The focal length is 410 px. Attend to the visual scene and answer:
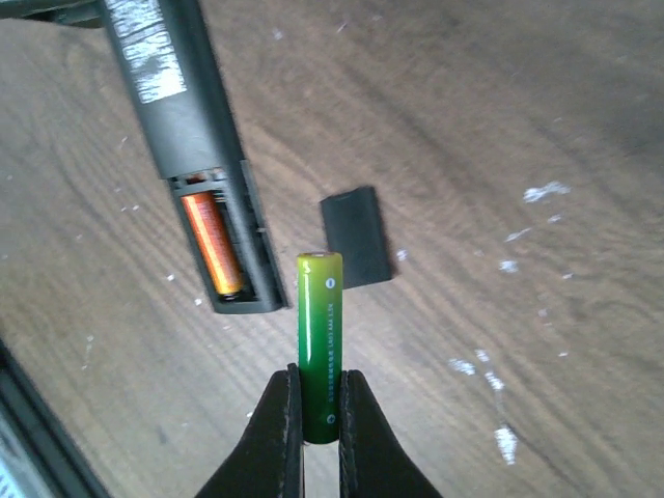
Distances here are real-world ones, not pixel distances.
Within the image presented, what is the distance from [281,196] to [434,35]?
144 mm

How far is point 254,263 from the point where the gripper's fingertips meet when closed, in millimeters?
72

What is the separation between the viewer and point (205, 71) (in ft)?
0.436

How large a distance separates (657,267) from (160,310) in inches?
13.29

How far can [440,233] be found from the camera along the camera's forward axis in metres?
0.251

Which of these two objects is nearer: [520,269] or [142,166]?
[520,269]

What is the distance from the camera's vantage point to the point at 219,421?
0.313m

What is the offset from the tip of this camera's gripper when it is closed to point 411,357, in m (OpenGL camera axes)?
(0.050, -0.035, -0.163)

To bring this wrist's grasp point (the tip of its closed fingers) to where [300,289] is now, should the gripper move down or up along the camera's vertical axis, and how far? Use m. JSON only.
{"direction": "up", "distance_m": 0.026}

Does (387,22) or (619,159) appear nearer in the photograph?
(619,159)

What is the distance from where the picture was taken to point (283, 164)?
11.40 inches

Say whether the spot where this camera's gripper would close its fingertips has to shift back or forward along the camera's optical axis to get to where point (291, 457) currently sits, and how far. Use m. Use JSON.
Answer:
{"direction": "back", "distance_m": 0.032}

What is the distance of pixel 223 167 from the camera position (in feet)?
0.465

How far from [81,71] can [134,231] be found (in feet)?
0.521

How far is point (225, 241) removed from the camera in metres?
0.158

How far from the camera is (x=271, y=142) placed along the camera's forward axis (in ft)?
0.961

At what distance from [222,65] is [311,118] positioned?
8.9cm

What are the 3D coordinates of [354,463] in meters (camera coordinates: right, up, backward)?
(0.004, -0.032, -0.060)

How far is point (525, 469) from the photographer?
234mm

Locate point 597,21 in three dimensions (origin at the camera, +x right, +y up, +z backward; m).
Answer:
(0.146, 0.125, -0.220)

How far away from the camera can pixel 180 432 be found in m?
0.327

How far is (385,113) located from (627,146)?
136mm

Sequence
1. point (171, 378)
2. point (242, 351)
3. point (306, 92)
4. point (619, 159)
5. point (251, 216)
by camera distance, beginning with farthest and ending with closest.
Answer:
point (171, 378) → point (242, 351) → point (306, 92) → point (619, 159) → point (251, 216)

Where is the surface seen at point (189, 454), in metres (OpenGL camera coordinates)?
(-0.113, -0.166, -0.324)

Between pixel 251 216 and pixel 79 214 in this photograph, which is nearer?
pixel 251 216

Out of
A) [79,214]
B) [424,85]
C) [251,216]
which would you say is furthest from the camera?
[79,214]

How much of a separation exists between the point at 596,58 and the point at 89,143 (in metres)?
0.387
